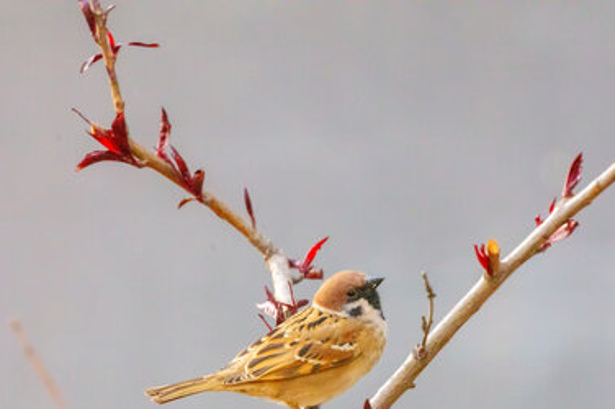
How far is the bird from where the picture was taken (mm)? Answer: It's 691 mm away.
